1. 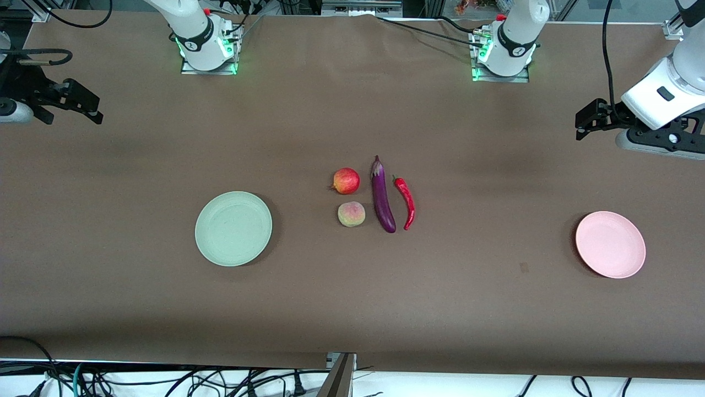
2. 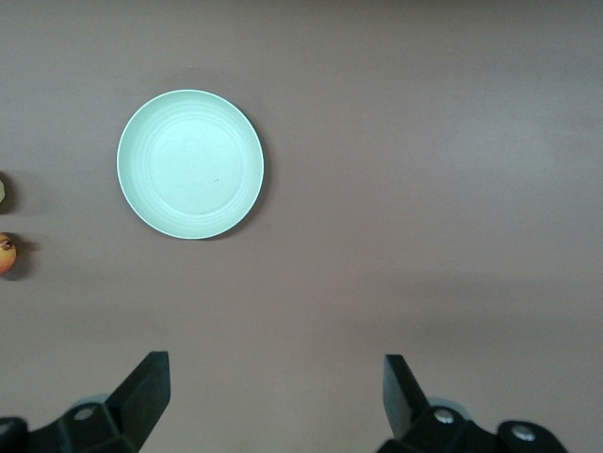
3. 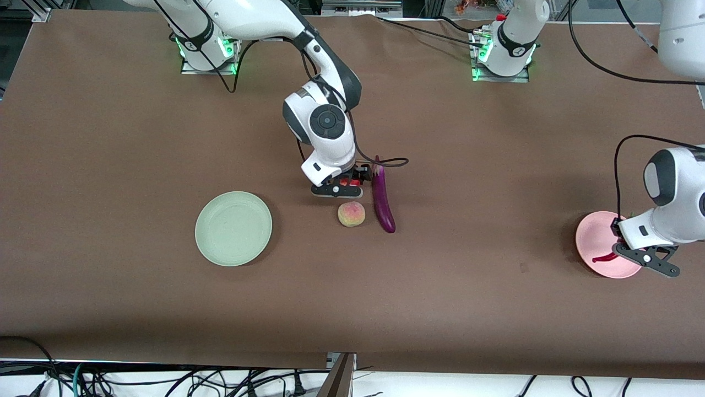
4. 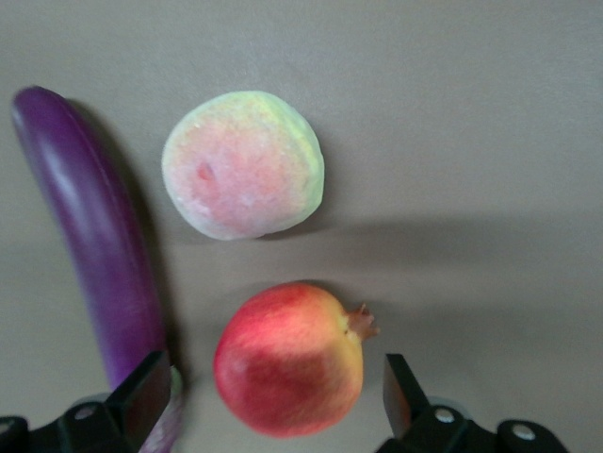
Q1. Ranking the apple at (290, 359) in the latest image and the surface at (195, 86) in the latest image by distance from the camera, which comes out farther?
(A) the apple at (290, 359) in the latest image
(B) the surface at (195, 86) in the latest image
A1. B

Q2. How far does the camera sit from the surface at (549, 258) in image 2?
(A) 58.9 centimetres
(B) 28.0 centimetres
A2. A

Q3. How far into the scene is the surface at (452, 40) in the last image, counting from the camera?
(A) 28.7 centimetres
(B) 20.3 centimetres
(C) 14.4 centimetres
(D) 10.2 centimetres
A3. B

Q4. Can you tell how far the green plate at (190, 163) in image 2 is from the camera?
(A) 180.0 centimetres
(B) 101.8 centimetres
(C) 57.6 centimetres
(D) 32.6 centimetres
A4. C

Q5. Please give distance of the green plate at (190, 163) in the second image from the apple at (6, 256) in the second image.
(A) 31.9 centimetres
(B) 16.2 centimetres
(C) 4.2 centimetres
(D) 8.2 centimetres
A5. A

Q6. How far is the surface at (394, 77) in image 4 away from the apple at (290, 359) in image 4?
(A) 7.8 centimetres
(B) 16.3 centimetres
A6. B

